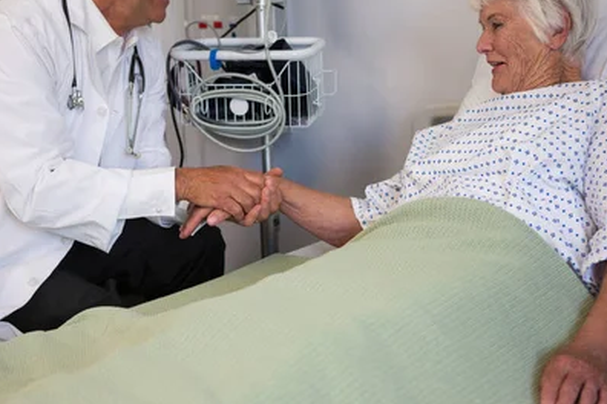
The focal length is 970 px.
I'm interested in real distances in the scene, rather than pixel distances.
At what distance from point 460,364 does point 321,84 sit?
3.99 feet

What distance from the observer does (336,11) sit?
2926 millimetres

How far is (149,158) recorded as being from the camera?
2.33 m

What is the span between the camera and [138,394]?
4.15 feet

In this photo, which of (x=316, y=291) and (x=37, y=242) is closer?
(x=316, y=291)

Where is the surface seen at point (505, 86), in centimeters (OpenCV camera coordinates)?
(43, -24, 203)

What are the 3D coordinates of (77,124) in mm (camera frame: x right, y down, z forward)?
(-490, -168, 2099)

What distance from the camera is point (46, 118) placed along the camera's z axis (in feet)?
6.34

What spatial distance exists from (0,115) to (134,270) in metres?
0.52

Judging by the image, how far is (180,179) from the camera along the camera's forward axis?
80.6 inches

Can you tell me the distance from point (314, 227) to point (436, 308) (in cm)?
72

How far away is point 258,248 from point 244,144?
1.49ft

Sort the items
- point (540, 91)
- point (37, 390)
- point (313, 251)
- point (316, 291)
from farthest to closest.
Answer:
point (313, 251)
point (540, 91)
point (316, 291)
point (37, 390)

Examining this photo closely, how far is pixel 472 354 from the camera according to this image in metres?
1.47

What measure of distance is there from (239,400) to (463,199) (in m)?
0.70

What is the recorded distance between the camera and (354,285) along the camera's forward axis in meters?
1.51

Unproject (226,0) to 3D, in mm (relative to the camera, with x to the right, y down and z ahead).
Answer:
(-252, -656, 3124)

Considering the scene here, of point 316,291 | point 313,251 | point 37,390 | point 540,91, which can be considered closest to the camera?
point 37,390

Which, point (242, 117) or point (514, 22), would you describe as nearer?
point (514, 22)

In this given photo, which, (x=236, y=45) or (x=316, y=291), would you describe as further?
(x=236, y=45)

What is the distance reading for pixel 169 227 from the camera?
7.64 feet

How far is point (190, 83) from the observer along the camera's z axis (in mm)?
2506

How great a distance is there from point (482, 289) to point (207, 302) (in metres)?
0.44
